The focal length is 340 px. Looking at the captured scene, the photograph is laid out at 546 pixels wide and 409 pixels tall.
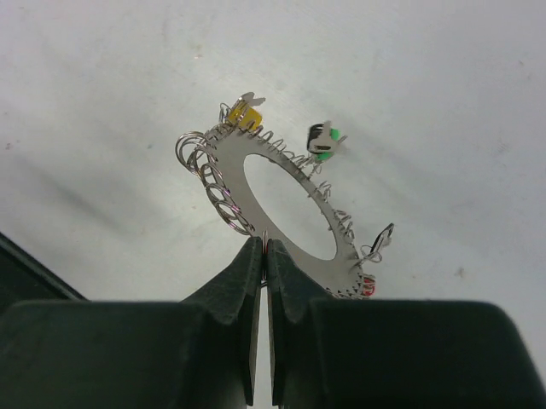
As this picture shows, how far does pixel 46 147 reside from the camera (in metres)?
0.435

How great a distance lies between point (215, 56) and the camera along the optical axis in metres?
0.394

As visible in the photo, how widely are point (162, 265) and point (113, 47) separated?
0.278 m

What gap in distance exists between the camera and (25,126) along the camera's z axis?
436 millimetres

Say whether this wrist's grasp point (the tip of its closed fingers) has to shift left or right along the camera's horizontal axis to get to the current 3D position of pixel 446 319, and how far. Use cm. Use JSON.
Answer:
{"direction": "right", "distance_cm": 2.0}

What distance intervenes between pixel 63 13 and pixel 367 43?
37.3 centimetres

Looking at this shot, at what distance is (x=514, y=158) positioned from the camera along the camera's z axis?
0.362 meters

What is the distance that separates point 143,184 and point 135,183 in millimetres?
12

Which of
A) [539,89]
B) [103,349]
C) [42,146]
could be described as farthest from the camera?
[42,146]

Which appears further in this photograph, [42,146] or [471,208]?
[42,146]

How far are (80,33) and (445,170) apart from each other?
0.468 meters

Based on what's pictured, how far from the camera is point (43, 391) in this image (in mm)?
28

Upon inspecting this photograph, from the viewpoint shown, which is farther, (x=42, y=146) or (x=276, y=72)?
(x=42, y=146)

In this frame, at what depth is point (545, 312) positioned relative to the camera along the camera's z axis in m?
0.373

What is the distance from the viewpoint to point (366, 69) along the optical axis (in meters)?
0.374

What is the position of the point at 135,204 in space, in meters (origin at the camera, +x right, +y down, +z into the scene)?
(-0.173, 0.001, 0.426)

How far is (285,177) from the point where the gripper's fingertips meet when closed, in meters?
0.253

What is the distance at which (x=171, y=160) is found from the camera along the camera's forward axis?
1.357 ft

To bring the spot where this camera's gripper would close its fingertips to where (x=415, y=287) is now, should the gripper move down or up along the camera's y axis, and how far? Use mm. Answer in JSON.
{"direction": "down", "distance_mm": 80}

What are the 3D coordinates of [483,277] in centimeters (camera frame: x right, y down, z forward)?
(24.1, 8.4, 37.8)

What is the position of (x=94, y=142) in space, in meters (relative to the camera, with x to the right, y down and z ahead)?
(-0.225, -0.077, 0.425)

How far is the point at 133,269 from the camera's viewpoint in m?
0.435

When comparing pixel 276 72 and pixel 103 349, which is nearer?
pixel 103 349

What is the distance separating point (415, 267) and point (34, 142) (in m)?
0.505

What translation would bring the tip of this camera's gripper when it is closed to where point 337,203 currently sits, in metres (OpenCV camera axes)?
(0.080, -0.019, 0.243)

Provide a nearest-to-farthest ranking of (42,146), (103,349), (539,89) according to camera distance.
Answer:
(103,349) < (539,89) < (42,146)

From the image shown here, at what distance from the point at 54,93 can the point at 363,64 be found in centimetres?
38.6
